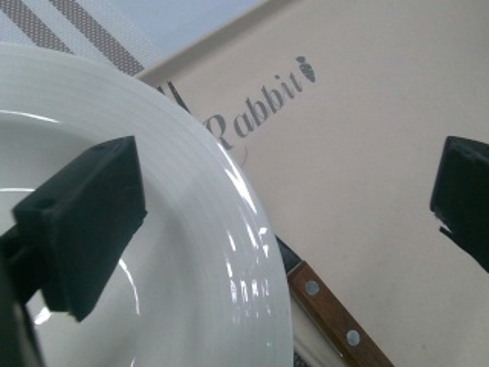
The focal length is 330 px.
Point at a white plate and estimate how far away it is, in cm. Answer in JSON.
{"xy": [191, 309], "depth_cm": 12.2}
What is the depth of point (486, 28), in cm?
26.5
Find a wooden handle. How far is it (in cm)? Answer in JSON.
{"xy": [343, 331], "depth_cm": 14.0}
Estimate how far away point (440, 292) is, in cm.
17.0
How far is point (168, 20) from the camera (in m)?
0.200
